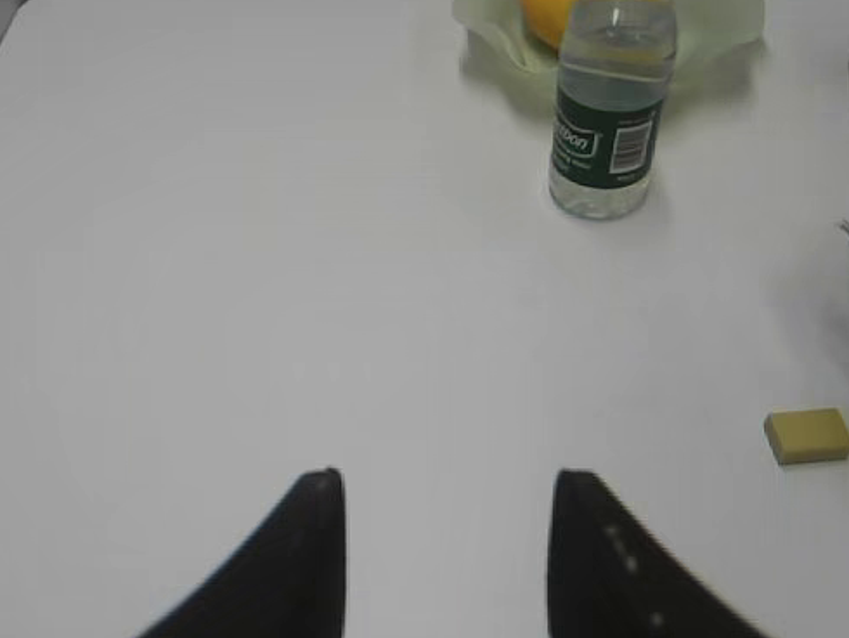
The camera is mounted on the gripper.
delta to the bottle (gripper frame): 9.0 centimetres right, 3.9 centimetres up and 34.0 centimetres forward
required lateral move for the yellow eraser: Right
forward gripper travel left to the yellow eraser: 24.1 centimetres
